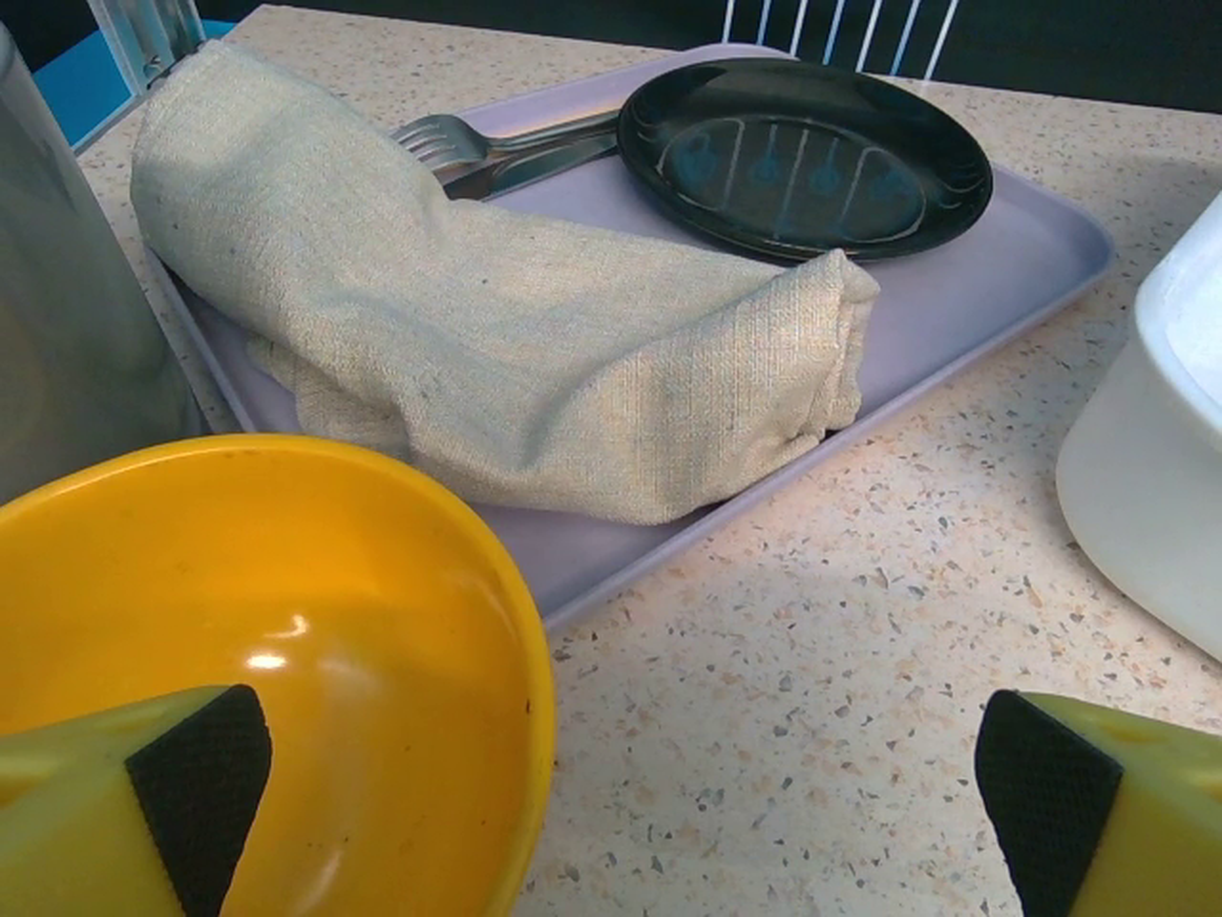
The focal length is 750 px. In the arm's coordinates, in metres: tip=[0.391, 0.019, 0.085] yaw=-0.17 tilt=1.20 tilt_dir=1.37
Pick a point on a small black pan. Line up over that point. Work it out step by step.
Small black pan: at (795, 161)
Spot straight below the gripper: (594, 870)
Error right in the picture ≈ 0.075 m
Error up in the picture ≈ 0.257 m
Picture right, in the arm's axes = (cos(yaw), sin(yaw)) = (cos(-0.17), sin(-0.17)) = (0.986, -0.169)
Picture up, in the arm's axes = (-sin(yaw), cos(yaw)) = (0.169, 0.986)
Move = error right · picture right + error up · picture up = 0.075 · (0.986, -0.169) + 0.257 · (0.169, 0.986) = (0.117, 0.241) m
Goal = tip + move = (0.391, 0.019) + (0.117, 0.241) = (0.508, 0.260) m
Distance to move = √(0.117² + 0.241²) = 0.268 m
Already lined up (within 0.02 m)? 0.268 ≥ 0.02, so no
